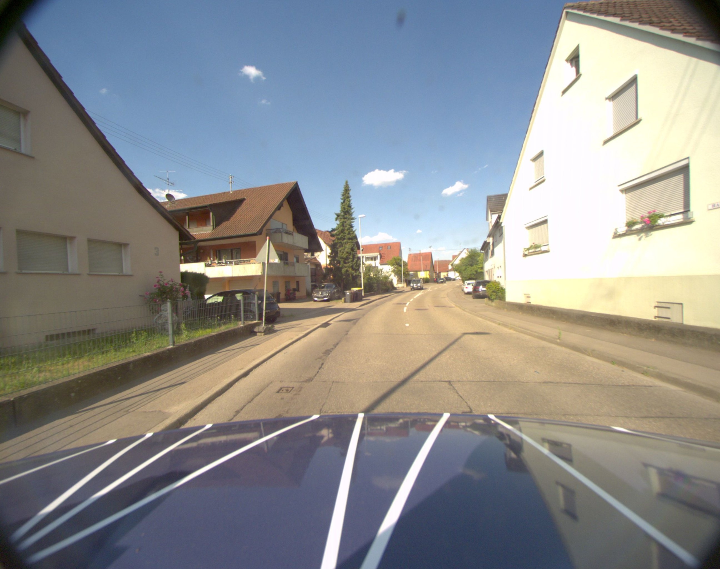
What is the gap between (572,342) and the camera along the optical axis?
7.65 meters

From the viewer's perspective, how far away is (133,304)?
797cm

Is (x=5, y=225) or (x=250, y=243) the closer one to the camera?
(x=5, y=225)

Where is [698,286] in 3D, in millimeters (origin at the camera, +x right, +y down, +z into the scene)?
(6618, -10, 4970)

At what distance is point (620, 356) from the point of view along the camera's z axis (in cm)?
612

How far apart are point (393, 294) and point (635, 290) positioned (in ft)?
120

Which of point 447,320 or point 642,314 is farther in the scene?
point 447,320

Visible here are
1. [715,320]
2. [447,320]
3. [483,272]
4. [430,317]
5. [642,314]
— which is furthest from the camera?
[483,272]

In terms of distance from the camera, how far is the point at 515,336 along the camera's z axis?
9030mm

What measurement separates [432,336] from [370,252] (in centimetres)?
5796

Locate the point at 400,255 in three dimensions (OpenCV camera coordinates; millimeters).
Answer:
(10333, -8316, 66607)

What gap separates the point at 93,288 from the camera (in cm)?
703

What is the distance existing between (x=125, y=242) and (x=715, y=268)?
14.3m

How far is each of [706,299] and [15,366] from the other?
12.8 m

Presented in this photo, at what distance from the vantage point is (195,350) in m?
5.36

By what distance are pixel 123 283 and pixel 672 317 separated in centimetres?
1412

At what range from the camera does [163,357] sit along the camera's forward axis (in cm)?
468

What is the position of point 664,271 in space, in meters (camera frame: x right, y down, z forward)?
(6.65, -0.36, 5.56)

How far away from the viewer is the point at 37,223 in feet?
19.8

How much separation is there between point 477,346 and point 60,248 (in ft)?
39.7

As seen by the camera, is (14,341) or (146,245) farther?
(146,245)

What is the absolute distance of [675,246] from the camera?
535 cm

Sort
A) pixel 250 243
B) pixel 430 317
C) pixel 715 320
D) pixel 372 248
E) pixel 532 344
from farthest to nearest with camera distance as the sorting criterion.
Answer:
pixel 372 248
pixel 250 243
pixel 430 317
pixel 532 344
pixel 715 320
